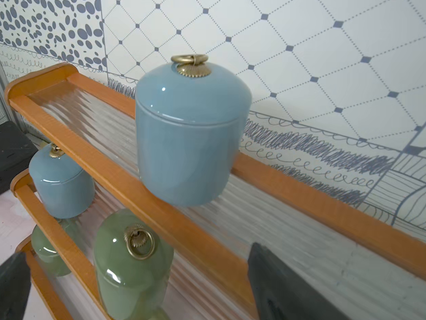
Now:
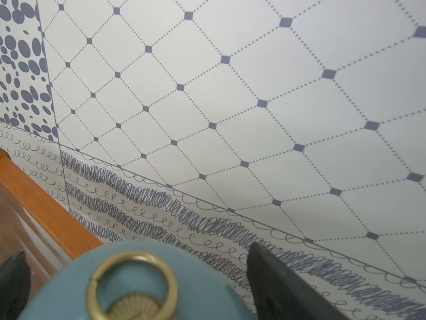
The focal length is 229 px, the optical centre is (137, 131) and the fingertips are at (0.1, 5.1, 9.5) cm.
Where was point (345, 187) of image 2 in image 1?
[321, 74]
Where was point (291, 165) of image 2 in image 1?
[284, 63]
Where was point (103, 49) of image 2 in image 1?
out of view
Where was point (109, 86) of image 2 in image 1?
[150, 16]
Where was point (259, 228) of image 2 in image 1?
[260, 118]
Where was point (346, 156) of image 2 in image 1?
[322, 50]
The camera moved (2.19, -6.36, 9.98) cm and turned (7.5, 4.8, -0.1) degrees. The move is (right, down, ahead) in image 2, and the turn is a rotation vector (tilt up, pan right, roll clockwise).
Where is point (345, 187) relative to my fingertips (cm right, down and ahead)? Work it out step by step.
In image 1: (321, 74)
Lens distortion: small, but non-square pixels can throw off triangulation
Depth ≈ 17.6 cm
Right of the camera ≈ 16.1 cm
Down from the camera ≈ 4.1 cm
From the fingertips = (right, down, depth) - fingertips = (16.1, 4.1, 17.6) - (0.1, 5.1, 9.5) = (16.0, -1.0, 8.1) cm
Would closing now pinch that exact spot? no
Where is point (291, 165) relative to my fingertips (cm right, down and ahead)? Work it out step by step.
In image 1: (284, 63)
Lens distortion: small, but non-square pixels can throw off triangulation
Depth ≈ 18.9 cm
Right of the camera = (x - centre x) · depth / focal length = (291 - 137) · 18.9 / 229 = 12.7 cm
Down from the camera = (y - centre y) · depth / focal length = (165 - 131) · 18.9 / 229 = 2.8 cm
From the fingertips = (right, down, depth) - fingertips = (12.7, 2.8, 18.9) - (0.1, 5.1, 9.5) = (12.6, -2.3, 9.4) cm
Would closing now pinch that exact spot? no
